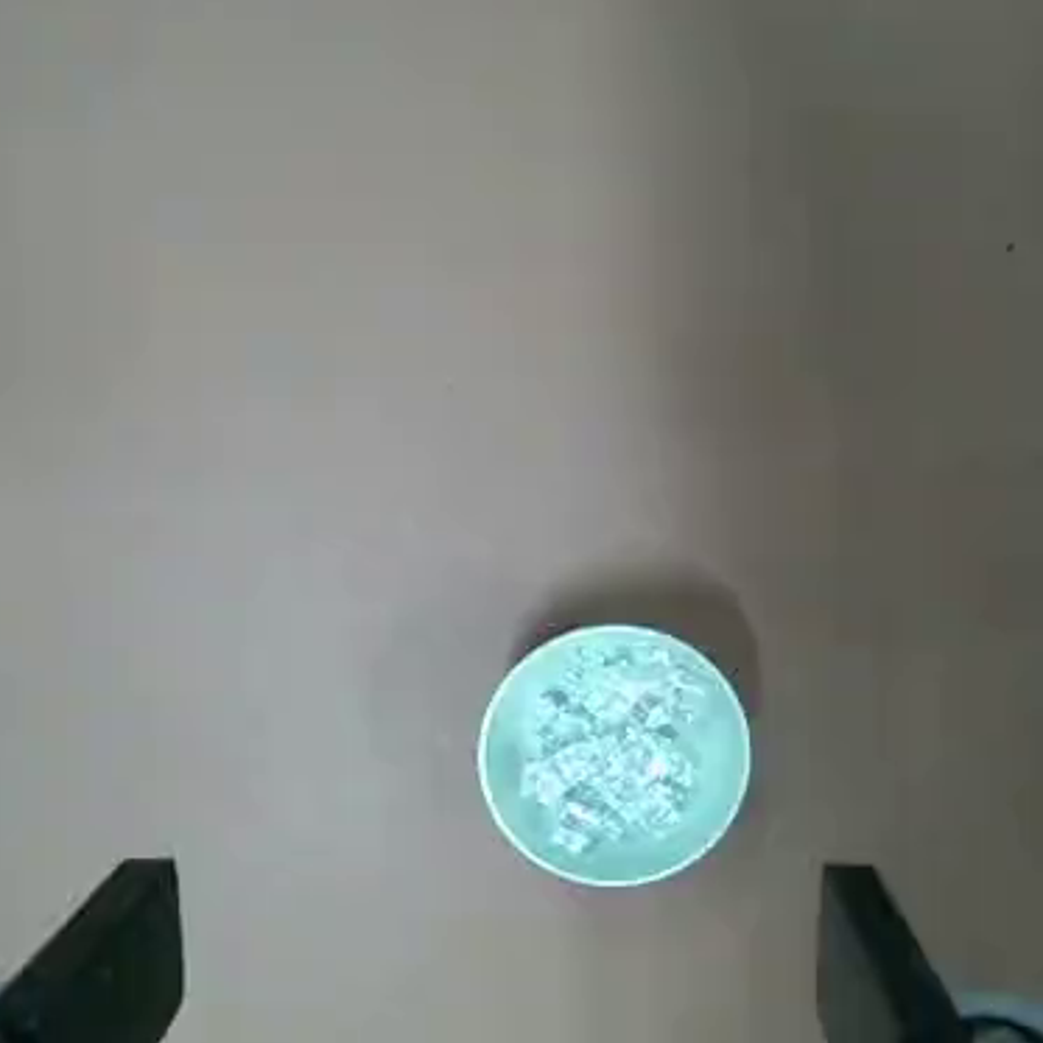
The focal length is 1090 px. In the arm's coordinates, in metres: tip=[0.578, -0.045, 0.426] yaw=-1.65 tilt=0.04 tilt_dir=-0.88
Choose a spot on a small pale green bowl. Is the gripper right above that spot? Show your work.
Small pale green bowl: pixel (717, 742)
Where the gripper would land: (539, 543)
Gap right in the image: about 0.091 m
Gap up in the image: about -0.101 m
Image right, in the arm's axes = (cos(yaw), sin(yaw)) = (cos(-1.65), sin(-1.65)) = (-0.079, -0.997)
Image up, in the arm's axes = (-sin(yaw), cos(yaw)) = (0.997, -0.079)
Move = gap right * image right + gap up * image up = 0.091 * (-0.079, -0.997) + (-0.101) * (0.997, -0.079) = (-0.108, -0.083) m
New position = tip + move = (0.578, -0.045) + (-0.108, -0.083) = (0.470, -0.128) m
Distance to move = sqrt((-0.108)^2 + (-0.083)^2) = 0.136 m
Lined up (within 0.02 m)? 0.136 >= 0.02, so no
